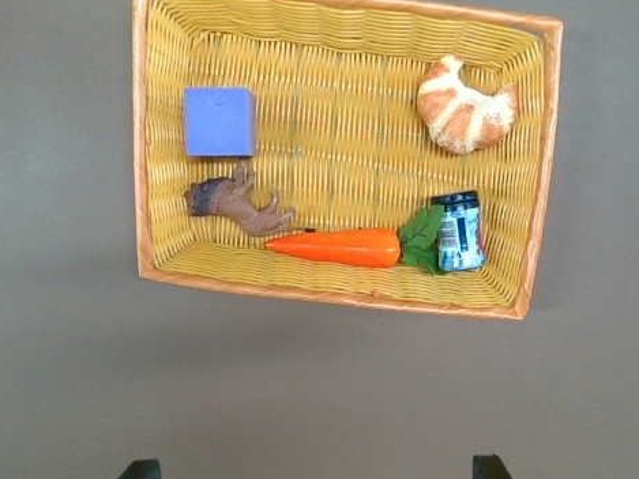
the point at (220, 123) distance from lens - 510 mm
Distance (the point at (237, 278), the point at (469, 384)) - 285 mm
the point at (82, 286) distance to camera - 604 mm
